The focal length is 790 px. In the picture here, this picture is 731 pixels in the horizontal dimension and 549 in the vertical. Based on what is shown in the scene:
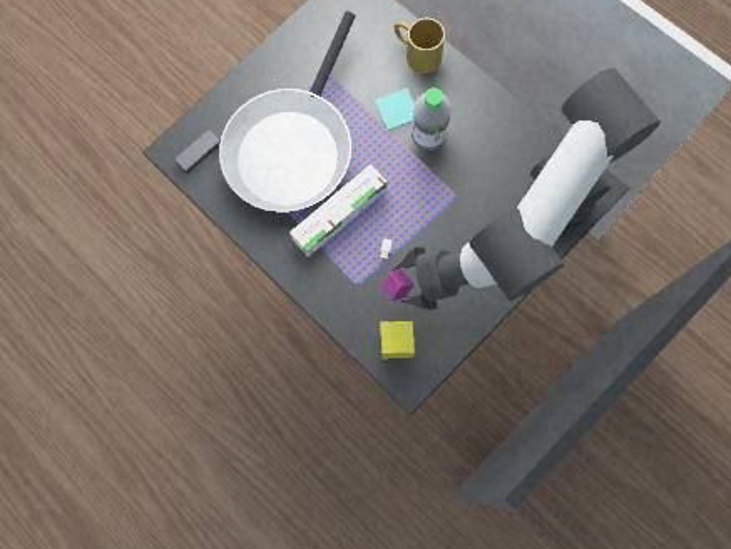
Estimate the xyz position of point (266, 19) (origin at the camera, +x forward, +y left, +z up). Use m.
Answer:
(2.262, 0.287, 0.739)

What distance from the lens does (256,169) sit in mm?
1451

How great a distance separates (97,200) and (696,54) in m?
1.523

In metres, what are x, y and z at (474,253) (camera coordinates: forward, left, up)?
(1.121, -0.151, 0.030)

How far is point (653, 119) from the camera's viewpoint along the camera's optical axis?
107.1 cm

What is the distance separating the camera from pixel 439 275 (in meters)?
1.180

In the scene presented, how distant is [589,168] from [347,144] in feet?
1.595

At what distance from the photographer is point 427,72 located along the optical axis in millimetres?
1497

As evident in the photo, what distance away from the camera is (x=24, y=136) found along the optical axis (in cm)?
218.5

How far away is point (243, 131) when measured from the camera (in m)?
1.462

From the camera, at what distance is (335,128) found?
1.450 metres

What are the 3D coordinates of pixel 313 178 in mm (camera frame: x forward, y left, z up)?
(1444, 97, 178)

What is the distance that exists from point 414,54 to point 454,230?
1.086 ft

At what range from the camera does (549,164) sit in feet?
3.611

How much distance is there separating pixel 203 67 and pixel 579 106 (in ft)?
4.627

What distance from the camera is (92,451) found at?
1954mm
